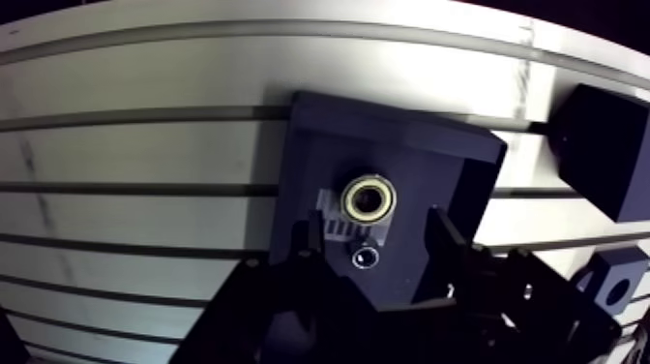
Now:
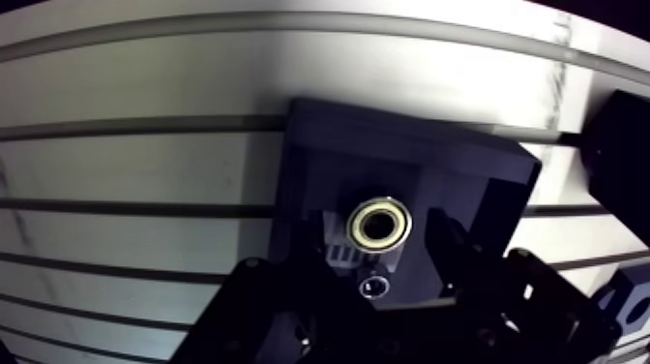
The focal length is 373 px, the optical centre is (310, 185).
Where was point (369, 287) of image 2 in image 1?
[361, 258]
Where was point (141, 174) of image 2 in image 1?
[162, 158]
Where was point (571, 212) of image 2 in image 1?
[545, 195]
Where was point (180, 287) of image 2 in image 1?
[192, 262]
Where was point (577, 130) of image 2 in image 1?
[544, 119]
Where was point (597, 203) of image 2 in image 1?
[569, 188]
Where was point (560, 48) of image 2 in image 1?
[526, 49]
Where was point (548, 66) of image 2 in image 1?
[514, 63]
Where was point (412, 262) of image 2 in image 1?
[400, 237]
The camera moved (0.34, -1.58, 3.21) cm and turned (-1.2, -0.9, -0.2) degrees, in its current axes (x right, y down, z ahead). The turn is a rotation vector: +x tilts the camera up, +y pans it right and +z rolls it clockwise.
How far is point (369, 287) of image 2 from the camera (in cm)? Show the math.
Match in image 1: (361, 258)
Lens distortion: small
Corrected for the turn = (361, 258) rotated by (1.2, 0.9, 0.2) degrees = (367, 250)
Disparity in y = 250 - 287 = -37 px
Pixels from centre = 250 - 185 = 65 px
Depth = (focal length * move down - pixels from centre * move ahead) / disparity = (373 * (-1.58) - 65 * 3.21) / (-37) = (-589.34 - 208.65) / (-37) = -797.99 / (-37) = 21.6 cm
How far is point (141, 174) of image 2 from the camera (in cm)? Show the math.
Match in image 1: (162, 158)
Lens distortion: too large to triangulate
Estimated depth: about 18.9 cm
